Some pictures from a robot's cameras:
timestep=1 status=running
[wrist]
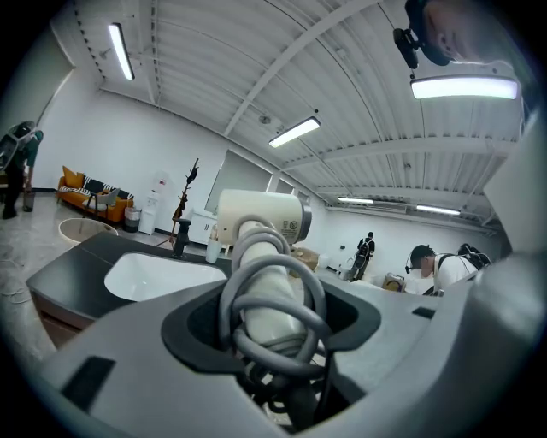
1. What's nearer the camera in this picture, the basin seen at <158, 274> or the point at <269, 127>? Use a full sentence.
Between the basin seen at <158, 274> and the point at <269, 127>, the one that comes first in depth is the basin seen at <158, 274>.
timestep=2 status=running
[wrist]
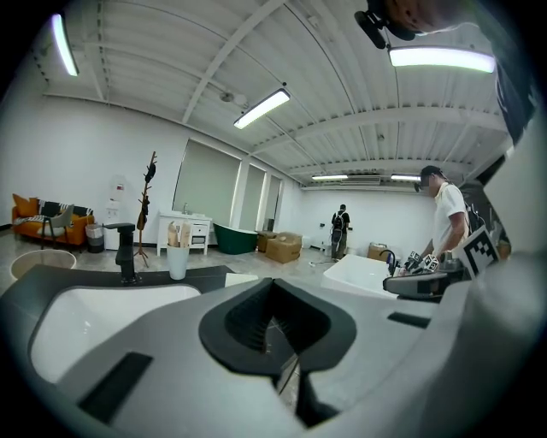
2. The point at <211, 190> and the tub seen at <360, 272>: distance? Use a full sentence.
Going straight from the point at <211, 190> to the tub seen at <360, 272> covers 356 centimeters.
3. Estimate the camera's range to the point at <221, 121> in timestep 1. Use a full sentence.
Measured from the camera, the point at <221, 121> in timestep 1 is 242 centimeters away.
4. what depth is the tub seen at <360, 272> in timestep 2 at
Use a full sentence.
The camera's distance to the tub seen at <360, 272> in timestep 2 comes out to 167 centimeters.
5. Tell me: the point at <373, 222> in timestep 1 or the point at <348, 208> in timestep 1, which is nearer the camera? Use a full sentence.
The point at <373, 222> in timestep 1 and the point at <348, 208> in timestep 1 differ in depth, and the closer of them is the point at <373, 222> in timestep 1.
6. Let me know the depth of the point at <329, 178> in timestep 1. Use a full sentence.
The point at <329, 178> in timestep 1 appears at a camera distance of 379 centimeters.
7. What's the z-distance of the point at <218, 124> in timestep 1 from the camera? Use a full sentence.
The camera is separated from the point at <218, 124> in timestep 1 by 254 centimeters.
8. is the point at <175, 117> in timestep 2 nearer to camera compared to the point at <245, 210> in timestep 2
yes
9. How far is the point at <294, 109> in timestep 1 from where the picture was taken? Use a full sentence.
The camera's distance to the point at <294, 109> in timestep 1 comes out to 175 centimeters.
